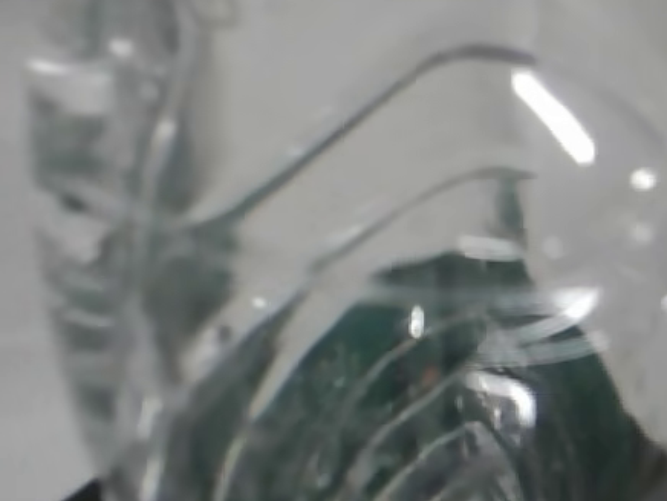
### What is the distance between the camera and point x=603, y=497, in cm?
8.1 cm.

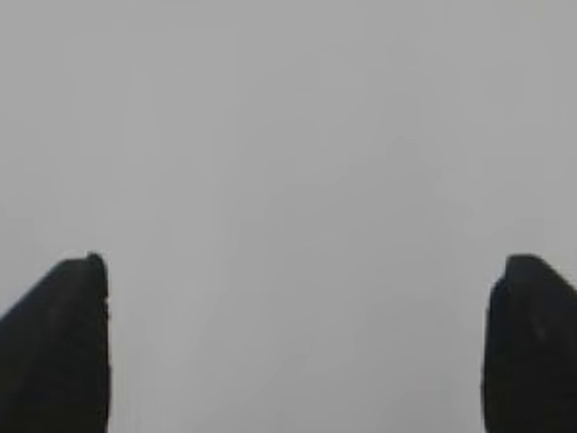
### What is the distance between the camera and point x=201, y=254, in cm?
38.4 cm.

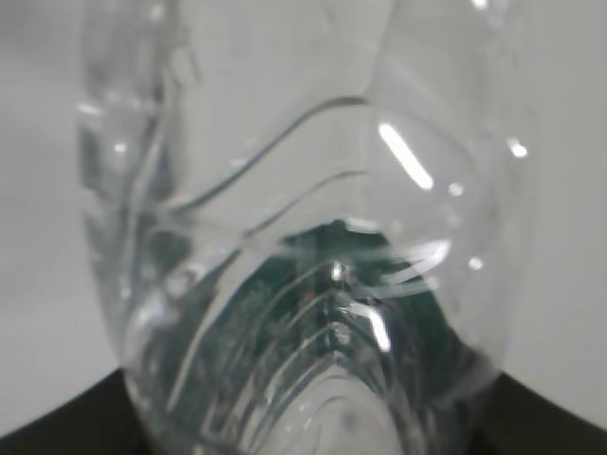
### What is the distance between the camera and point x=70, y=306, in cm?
24.5 cm.

